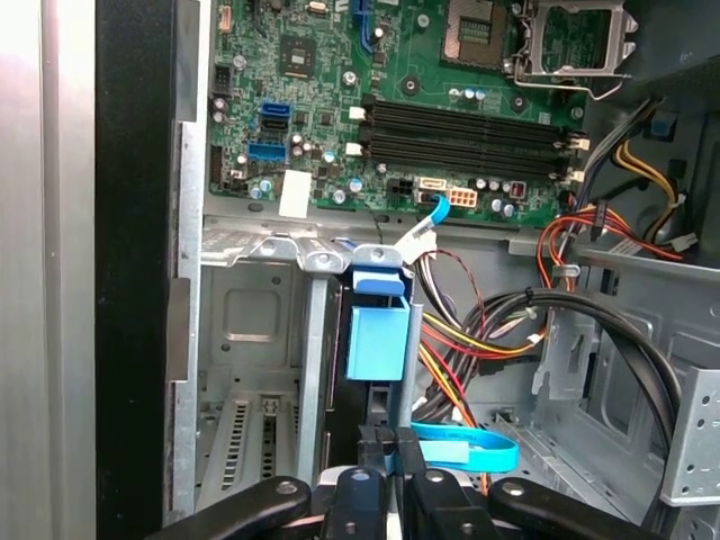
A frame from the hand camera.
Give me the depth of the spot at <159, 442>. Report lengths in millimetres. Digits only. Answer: 131
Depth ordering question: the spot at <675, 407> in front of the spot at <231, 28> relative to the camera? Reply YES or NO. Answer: YES
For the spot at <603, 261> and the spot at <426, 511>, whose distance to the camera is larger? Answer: spot at <603, 261>
